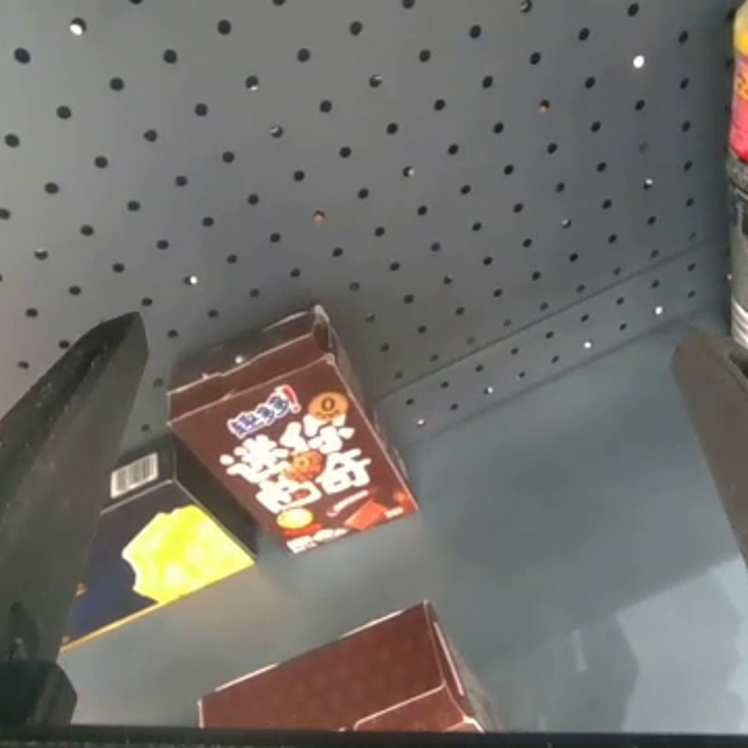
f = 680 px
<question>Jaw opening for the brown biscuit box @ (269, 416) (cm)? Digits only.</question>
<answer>9.4</answer>
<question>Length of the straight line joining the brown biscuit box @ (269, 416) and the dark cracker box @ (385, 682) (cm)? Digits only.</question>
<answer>16.9</answer>
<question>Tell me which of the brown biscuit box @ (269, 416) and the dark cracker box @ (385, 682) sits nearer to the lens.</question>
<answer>dark cracker box</answer>
